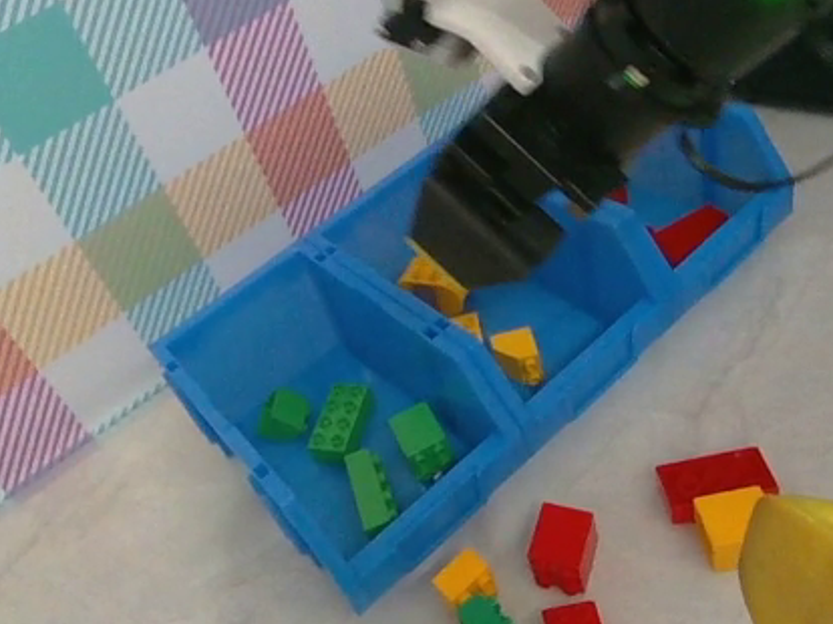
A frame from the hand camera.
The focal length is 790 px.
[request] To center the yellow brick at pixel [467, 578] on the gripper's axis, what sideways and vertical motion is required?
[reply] 78 mm to the right, 320 mm down
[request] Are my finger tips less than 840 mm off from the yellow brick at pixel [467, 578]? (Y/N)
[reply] Y
